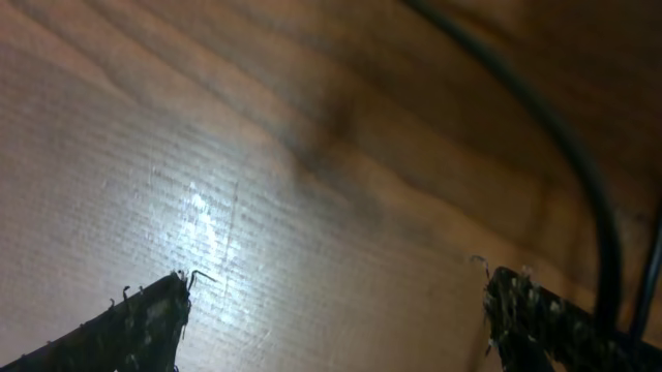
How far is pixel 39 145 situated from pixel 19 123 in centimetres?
1.2

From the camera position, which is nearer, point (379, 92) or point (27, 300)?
point (379, 92)

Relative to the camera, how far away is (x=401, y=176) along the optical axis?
144 millimetres

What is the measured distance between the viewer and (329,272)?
156 millimetres

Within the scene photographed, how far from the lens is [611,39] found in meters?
0.129

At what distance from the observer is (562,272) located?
153mm

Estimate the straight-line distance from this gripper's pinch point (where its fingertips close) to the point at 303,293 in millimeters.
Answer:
67

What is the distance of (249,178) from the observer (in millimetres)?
146

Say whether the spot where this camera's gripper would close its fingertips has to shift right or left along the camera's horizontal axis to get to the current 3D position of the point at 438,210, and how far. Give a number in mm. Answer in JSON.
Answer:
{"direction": "right", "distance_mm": 49}

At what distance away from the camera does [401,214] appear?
0.486 ft

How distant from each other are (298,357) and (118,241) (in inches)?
4.06

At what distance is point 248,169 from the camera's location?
0.145 m

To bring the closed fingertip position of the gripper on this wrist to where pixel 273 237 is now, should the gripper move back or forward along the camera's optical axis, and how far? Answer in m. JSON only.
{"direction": "forward", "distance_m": 0.057}

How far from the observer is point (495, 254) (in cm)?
15.2

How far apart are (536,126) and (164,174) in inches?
6.24

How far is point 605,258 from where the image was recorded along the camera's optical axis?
0.151 m

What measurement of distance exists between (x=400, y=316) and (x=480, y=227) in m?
0.056

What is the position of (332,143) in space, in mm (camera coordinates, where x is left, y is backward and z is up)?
(-2, -141, 17)

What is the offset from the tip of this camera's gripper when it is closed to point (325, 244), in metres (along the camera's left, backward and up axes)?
(0.001, -0.058, 0.008)

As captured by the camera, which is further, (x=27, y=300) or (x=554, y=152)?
(x=27, y=300)

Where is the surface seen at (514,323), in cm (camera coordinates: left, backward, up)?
(-4.8, -8.5, -3.6)

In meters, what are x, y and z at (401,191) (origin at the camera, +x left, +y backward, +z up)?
(-0.032, -0.146, -0.003)

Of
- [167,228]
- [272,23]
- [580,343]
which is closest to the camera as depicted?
[580,343]

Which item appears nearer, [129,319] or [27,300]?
[129,319]

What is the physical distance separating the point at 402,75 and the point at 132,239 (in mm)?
140

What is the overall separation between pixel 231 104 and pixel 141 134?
42 millimetres

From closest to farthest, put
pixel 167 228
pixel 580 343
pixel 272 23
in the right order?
pixel 580 343 < pixel 272 23 < pixel 167 228
